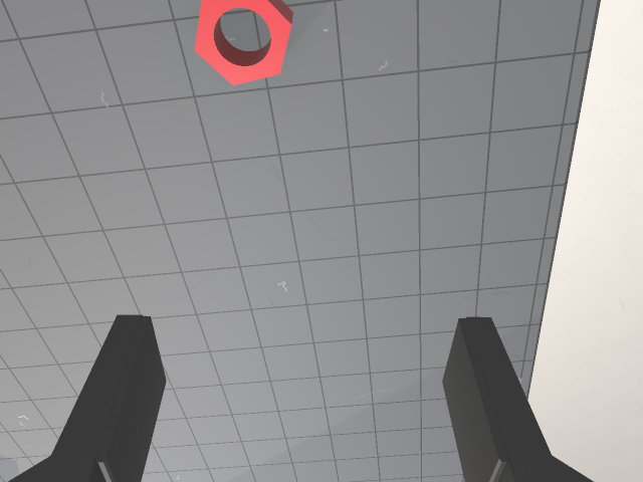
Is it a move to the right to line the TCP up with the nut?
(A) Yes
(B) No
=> (B)
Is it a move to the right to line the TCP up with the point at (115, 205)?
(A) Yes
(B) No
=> (B)
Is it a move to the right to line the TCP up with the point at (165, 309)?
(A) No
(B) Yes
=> (A)
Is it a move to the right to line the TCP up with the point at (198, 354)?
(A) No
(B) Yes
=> (A)
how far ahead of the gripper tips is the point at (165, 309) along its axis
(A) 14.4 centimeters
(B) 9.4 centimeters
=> (B)
